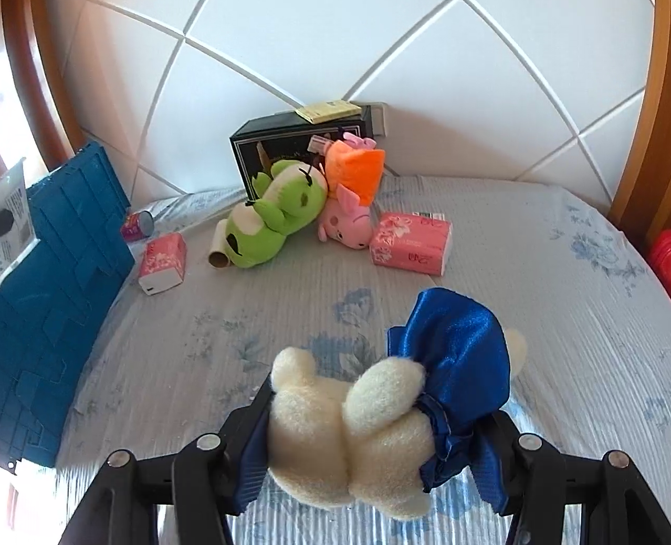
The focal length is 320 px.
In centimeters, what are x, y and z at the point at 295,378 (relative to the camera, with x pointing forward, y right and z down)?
(10.1, -1.4, 3.4)

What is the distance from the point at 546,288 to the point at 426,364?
0.473 m

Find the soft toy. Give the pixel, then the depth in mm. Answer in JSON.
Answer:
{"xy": [362, 433], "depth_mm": 84}

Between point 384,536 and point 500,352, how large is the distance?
0.306m

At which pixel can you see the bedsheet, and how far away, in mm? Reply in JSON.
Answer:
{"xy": [551, 276], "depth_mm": 459}

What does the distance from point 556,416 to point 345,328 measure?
1.038 ft

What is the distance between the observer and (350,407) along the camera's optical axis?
0.087 meters

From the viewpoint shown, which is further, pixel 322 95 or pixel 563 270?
pixel 322 95

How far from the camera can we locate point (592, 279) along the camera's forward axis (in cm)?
43.6

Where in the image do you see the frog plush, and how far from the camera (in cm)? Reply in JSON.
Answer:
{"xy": [275, 214], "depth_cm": 50.5}

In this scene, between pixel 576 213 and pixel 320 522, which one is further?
pixel 576 213

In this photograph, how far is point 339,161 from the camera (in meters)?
0.504

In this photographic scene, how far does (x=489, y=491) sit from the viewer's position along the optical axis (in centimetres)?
6.3

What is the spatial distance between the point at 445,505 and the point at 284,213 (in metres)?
0.468

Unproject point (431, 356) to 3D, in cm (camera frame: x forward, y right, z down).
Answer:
(9.1, 2.8, 2.5)

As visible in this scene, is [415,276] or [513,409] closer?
[513,409]

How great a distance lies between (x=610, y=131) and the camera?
51.6 cm

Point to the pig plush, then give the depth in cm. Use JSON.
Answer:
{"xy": [349, 217], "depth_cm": 53.9}

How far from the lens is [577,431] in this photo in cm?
27.9

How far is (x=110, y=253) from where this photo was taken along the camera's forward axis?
537mm

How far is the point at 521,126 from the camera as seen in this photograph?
0.594 meters
